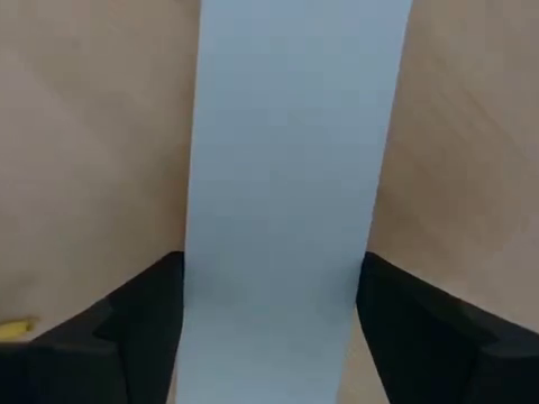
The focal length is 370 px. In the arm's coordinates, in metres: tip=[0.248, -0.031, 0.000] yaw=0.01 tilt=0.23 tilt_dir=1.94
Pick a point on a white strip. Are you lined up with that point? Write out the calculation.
White strip: at (299, 56)
Where the gripper would land: (275, 264)
Offset right in the picture ≈ 0.005 m
Offset up in the picture ≈ 0.056 m
Picture right, in the arm's axes = (cos(yaw), sin(yaw)) = (cos(0.01), sin(0.01)) = (1.000, 0.010)
Picture up, in the arm's axes = (-sin(yaw), cos(yaw)) = (-0.010, 1.000)
Move = offset right · picture right + offset up · picture up = 0.005 · (1.000, 0.010) + 0.056 · (-0.010, 1.000) = (0.004, 0.056) m
Target = tip + move = (0.248, -0.031) + (0.004, 0.056) = (0.252, 0.025) m
Length of the move = √(0.004² + 0.056²) = 0.056 m
Lined up (within 0.02 m)? 0.056 ≥ 0.02, so no
